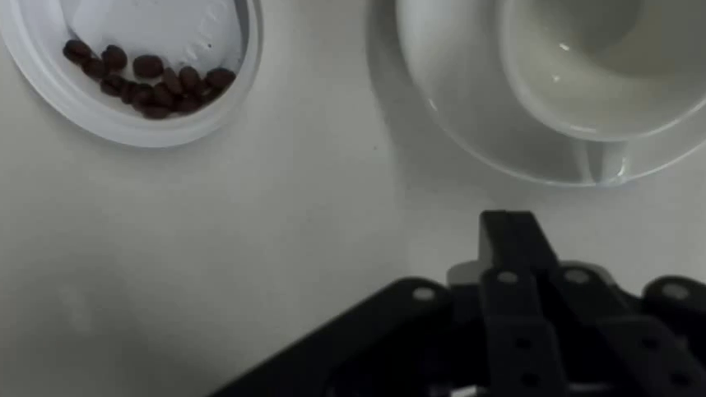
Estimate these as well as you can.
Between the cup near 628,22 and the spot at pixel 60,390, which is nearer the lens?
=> The cup near 628,22.
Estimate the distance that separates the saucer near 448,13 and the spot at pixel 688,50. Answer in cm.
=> Approx. 7.1 cm.
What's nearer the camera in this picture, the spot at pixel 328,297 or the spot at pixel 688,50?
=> The spot at pixel 688,50.
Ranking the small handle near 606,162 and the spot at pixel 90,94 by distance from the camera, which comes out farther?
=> The spot at pixel 90,94.
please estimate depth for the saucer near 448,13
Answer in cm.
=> Approx. 18.7 cm.
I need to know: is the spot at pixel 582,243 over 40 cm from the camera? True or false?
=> False.
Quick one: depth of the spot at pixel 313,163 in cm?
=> Approx. 23.7 cm.
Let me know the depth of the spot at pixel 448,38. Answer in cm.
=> Approx. 19.0 cm.
